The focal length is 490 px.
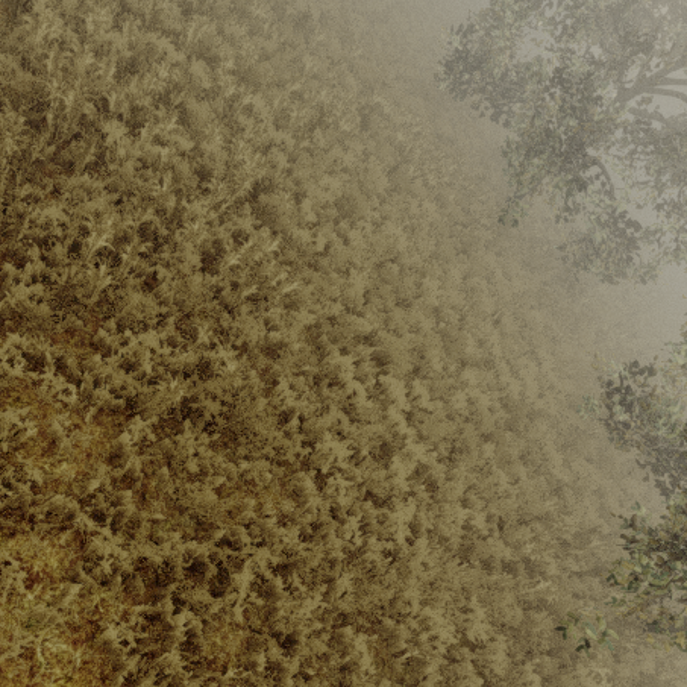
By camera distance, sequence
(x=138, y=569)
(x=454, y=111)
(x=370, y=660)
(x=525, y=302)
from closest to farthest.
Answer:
(x=138, y=569) < (x=370, y=660) < (x=525, y=302) < (x=454, y=111)

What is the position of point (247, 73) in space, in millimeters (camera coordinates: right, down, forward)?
(-1988, -5474, 10493)

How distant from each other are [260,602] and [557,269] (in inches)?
666

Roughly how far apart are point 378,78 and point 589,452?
12.6 metres

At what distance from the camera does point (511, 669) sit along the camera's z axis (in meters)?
7.04

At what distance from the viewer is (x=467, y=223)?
49.1 feet

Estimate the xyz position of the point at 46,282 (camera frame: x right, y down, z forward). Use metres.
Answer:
(-3.19, -0.63, 5.15)

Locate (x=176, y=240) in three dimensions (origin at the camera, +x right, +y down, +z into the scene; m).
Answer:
(-2.28, -1.37, 6.69)

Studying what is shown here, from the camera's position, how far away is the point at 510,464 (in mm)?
9247

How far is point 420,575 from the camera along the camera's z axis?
21.6 ft

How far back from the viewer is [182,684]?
4.17 metres

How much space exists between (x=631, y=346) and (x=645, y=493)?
724 centimetres

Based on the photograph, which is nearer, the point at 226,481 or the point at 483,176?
the point at 226,481

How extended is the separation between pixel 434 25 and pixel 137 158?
74.6 feet

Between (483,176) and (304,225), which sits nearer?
(304,225)

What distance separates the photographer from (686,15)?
1597 cm

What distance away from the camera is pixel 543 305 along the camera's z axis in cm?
1586

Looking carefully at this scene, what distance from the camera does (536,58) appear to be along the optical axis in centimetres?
1672

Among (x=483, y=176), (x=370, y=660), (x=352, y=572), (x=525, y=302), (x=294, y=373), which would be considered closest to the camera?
(x=370, y=660)

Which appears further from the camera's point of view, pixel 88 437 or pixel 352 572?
pixel 352 572

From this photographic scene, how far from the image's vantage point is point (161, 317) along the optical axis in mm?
6060

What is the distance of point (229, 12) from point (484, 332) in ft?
30.2

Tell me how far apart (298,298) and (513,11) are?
11.9 meters
